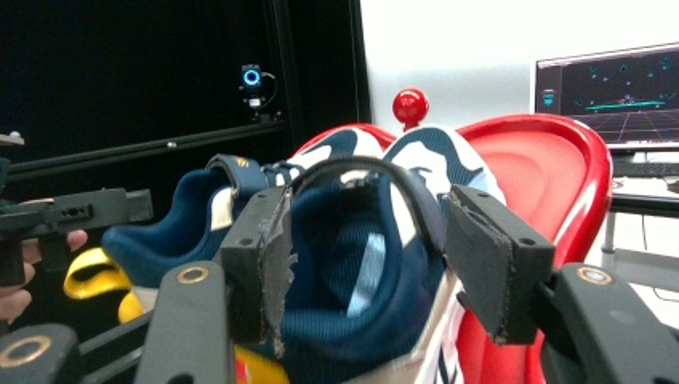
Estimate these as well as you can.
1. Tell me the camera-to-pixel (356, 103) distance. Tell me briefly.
4.6 feet.
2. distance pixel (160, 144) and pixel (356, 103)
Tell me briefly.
About 2.4 feet apart.
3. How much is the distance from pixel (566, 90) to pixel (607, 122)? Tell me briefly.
Close to 0.6 feet.
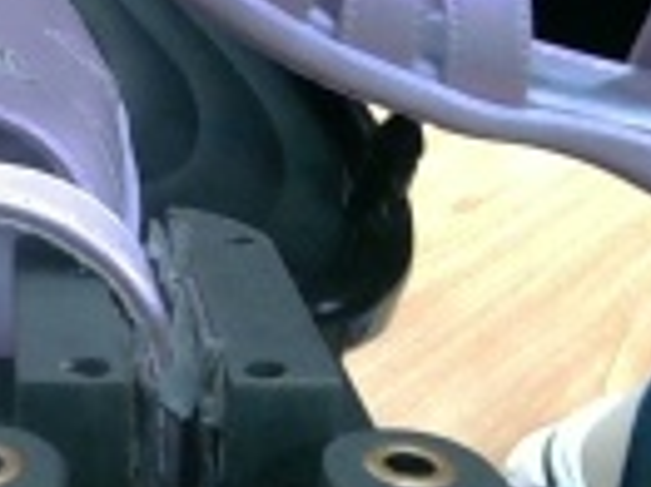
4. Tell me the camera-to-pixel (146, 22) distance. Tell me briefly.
1.0 feet.
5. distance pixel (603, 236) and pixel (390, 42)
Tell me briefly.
About 1.2 feet apart.
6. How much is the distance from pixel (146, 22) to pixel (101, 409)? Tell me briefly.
Close to 0.8 feet.
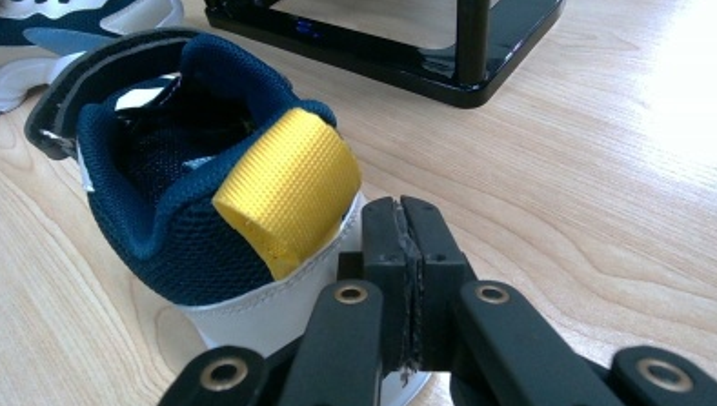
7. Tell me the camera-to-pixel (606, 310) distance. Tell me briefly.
0.5 feet.
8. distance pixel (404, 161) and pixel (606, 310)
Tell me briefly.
About 0.4 feet apart.
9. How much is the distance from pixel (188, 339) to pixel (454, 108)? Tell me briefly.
Close to 0.6 feet.
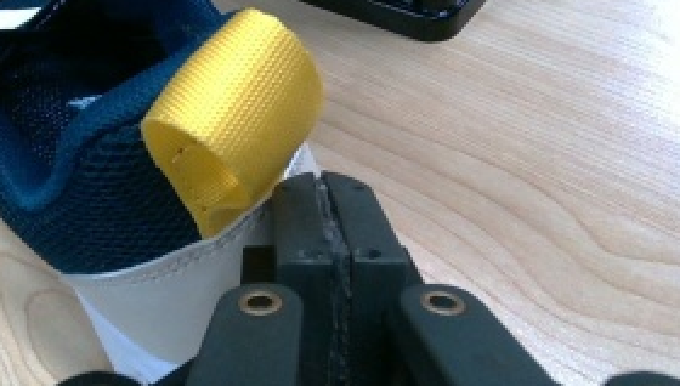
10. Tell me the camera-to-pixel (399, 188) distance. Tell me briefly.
0.6 feet.
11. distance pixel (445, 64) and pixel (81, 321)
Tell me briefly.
About 0.6 feet apart.
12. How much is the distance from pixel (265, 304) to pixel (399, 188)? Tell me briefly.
Close to 0.4 feet.
